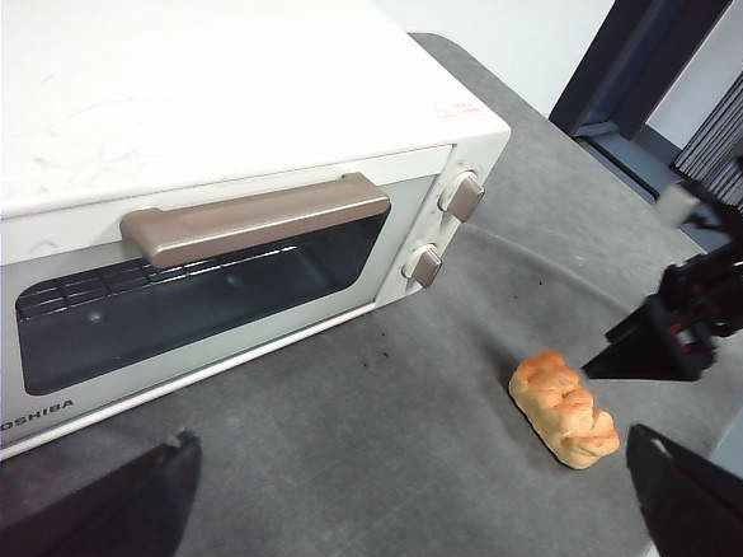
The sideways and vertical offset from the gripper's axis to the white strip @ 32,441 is 0.21 metres left and 0.11 metres down.
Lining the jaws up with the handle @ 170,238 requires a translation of 0.10 metres left and 0.01 metres up.
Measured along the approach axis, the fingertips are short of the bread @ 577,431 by 0.30 metres.
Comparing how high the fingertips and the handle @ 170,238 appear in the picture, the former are lower.
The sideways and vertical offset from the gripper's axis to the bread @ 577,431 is 0.13 metres right and 0.19 metres down.
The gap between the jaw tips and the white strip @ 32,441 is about 0.29 metres.
